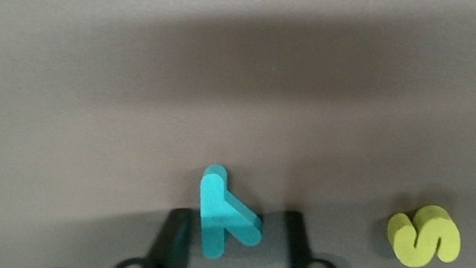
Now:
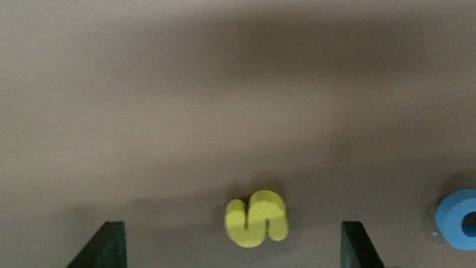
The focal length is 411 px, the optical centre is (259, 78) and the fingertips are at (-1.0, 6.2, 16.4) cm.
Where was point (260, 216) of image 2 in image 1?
[433, 234]
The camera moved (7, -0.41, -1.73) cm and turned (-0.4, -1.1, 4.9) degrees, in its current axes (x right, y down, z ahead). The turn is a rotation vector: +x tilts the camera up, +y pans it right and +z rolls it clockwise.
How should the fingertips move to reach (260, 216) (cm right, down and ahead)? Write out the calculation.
In image 1: (433, 234)
Lens distortion: small
With the camera's turn undone = (433, 234) rotated by (0.4, 1.1, -4.9) degrees = (455, 216)
Shift in x = 455 - 260 = 195 px
Pixels from centre = 455 - 259 = 196 px
Depth = (focal length · move right - pixels from centre · move ahead) / shift = (411 · 7 - 196 · (-1.73)) / 195 = (2877 - (-339.08)) / 195 = 3216.08 / 195 = 16.5 cm
Right of the camera = (x - centre x) · depth / focal length = (260 - 259) · 16.5 / 411 = 0.0 cm
Down from the camera = (y - centre y) · depth / focal length = (216 - 78) · 16.5 / 411 = 5.5 cm
From the fingertips = (right, down, depth) - fingertips = (0.0, 5.5, 16.5) - (-1.0, 6.2, 16.4) = (1.0, -0.7, 0.1) cm
Between the fingers? yes
